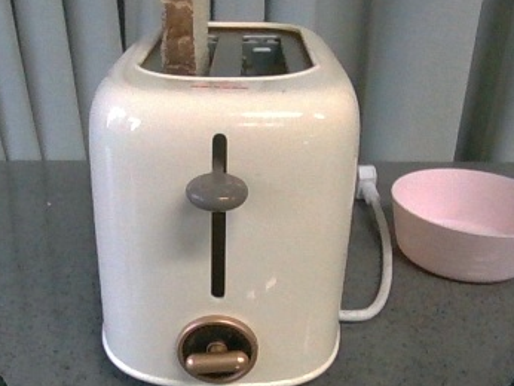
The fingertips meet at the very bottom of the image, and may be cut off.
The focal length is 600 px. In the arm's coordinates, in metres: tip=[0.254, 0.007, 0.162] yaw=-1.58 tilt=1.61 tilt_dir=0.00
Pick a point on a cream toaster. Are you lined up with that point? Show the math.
Cream toaster: at (225, 211)
Where the gripper would land, going straight down: below the image
Offset right in the image ≈ 0.004 m
Offset up in the image ≈ 0.149 m
Image right, in the arm's axes = (cos(yaw), sin(yaw)) = (cos(-1.58), sin(-1.58)) = (-0.009, -1.000)
Image up, in the arm's axes = (-sin(yaw), cos(yaw)) = (1.000, -0.009)
Move = offset right × image right + offset up × image up = 0.004 × (-0.009, -1.000) + 0.149 × (1.000, -0.009) = (0.149, -0.005) m
New position = tip + move = (0.254, 0.007) + (0.149, -0.005) = (0.403, 0.002) m
Distance to move = √(0.149² + (-0.005)²) = 0.149 m
Lined up (within 0.02 m)? 0.149 ≥ 0.02, so no
